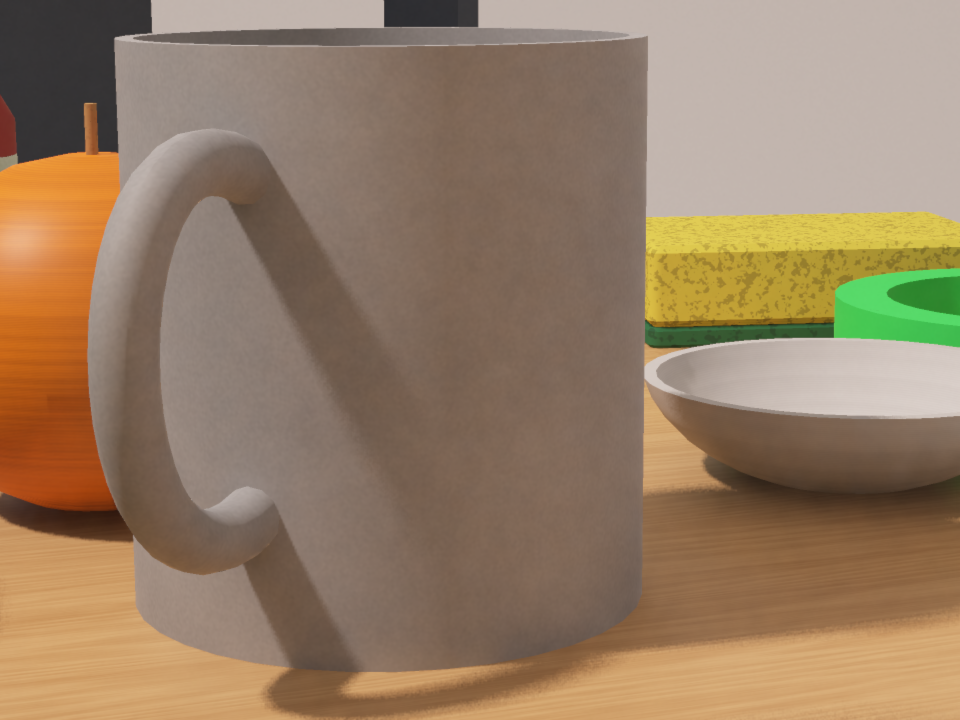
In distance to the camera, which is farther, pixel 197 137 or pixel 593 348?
pixel 593 348

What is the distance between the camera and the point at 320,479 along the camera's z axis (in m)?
0.317

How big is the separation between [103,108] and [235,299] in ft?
10.226

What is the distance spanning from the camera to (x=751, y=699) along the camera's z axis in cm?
31.0

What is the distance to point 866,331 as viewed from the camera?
20.06 inches

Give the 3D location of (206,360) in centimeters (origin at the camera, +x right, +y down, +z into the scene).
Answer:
(-4.3, 0.0, 32.1)

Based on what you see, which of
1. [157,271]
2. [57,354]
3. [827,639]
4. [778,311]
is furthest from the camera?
[778,311]

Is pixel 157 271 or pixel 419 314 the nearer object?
pixel 157 271

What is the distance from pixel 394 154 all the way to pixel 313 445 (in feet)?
0.153

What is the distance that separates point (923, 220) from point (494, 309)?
35.2 centimetres

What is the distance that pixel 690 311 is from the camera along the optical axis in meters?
0.588

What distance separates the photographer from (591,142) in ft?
1.056

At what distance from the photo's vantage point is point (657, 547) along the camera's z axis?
0.390 meters

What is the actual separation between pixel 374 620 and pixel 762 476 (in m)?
0.132

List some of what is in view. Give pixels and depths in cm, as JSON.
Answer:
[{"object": "sponge", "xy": [775, 270], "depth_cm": 58.8}]

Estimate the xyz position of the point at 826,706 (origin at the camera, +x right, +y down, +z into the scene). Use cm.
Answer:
(5.2, 5.2, 30.7)

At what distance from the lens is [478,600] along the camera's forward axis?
323 mm

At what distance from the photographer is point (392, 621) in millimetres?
321
